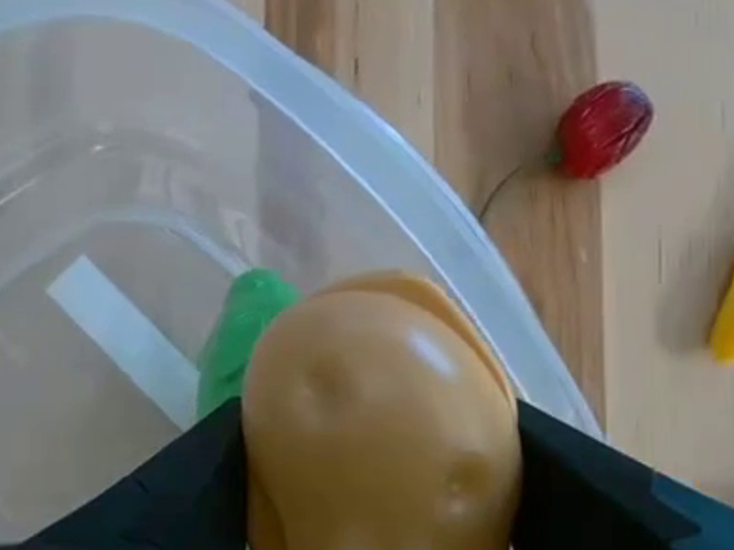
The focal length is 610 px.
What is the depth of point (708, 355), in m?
0.151
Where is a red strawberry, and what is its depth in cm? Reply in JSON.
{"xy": [605, 121], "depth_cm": 13.9}
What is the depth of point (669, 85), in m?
0.156
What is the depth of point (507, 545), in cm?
8.8
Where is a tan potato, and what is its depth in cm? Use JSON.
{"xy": [380, 404], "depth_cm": 8.0}
